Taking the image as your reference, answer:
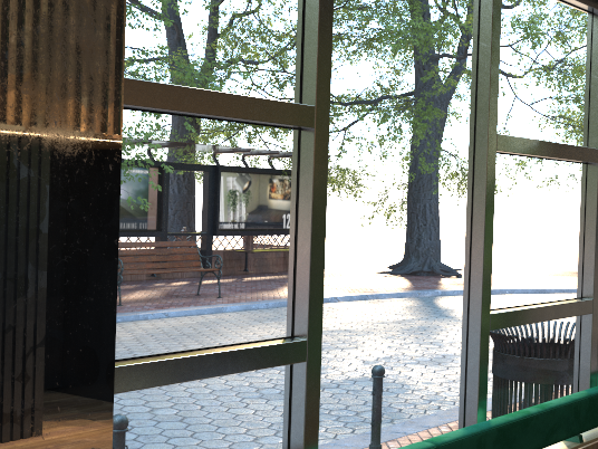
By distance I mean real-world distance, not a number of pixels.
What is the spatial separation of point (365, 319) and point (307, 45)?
92 centimetres

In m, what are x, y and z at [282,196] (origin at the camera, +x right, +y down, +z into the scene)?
(-0.04, -0.08, 3.01)

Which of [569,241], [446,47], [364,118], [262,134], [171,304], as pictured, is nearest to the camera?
[171,304]

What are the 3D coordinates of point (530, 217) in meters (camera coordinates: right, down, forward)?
(0.97, -0.03, 4.09)

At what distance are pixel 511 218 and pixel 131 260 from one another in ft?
6.10

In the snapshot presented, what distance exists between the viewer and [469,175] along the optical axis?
374cm

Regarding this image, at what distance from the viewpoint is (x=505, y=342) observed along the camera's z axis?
3989 millimetres

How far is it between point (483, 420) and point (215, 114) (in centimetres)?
175

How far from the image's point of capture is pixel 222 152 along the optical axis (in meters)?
2.83

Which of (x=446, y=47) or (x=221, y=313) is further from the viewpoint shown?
(x=446, y=47)

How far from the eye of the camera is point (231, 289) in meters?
2.88

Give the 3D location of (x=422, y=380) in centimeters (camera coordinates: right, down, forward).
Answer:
(44, 56, 357)

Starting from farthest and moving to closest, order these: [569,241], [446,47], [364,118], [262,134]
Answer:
[569,241]
[446,47]
[364,118]
[262,134]

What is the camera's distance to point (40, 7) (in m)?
1.91

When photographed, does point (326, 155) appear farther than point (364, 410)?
No

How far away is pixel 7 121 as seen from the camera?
1.88m

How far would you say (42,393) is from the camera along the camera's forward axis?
1950mm

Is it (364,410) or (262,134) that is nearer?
(262,134)

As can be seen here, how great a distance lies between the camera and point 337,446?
3.24 meters

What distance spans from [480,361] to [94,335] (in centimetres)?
205

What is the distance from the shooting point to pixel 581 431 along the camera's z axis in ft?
13.4

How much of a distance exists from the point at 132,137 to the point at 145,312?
446mm

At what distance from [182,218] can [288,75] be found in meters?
0.57
